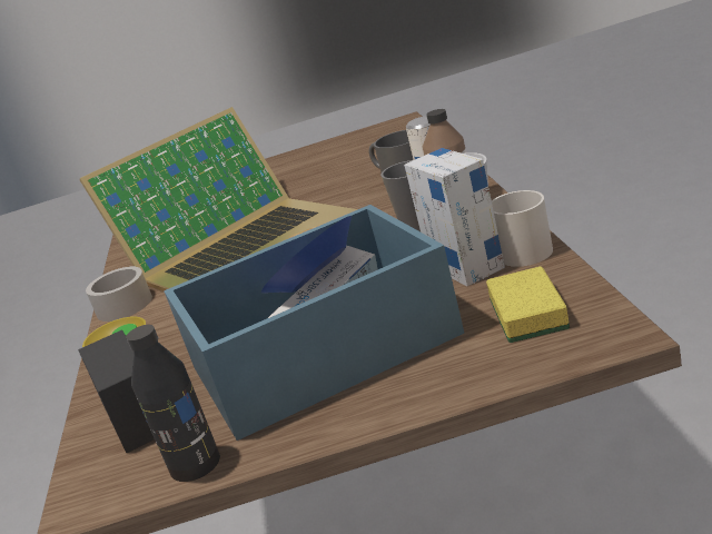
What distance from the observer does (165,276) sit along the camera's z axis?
54.79 inches

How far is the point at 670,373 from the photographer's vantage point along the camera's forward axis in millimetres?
2313

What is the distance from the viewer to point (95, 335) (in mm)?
1242

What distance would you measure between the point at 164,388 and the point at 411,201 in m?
0.54

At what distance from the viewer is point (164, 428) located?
86.2 cm

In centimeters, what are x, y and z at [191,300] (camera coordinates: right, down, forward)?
(-21.0, 4.3, 106.9)

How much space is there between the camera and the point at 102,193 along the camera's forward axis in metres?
1.41

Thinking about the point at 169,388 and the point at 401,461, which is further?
the point at 401,461

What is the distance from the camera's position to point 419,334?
39.18 inches

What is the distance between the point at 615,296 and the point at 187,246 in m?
0.75

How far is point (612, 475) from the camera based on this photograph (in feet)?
6.64

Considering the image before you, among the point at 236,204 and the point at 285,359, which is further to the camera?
the point at 236,204

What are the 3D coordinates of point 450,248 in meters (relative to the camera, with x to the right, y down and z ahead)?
(0.124, -0.024, 1.120)

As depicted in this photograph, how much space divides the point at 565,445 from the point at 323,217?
3.490ft

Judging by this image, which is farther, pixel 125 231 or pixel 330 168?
pixel 330 168

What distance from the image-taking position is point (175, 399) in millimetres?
853

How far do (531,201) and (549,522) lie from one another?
41.18 inches
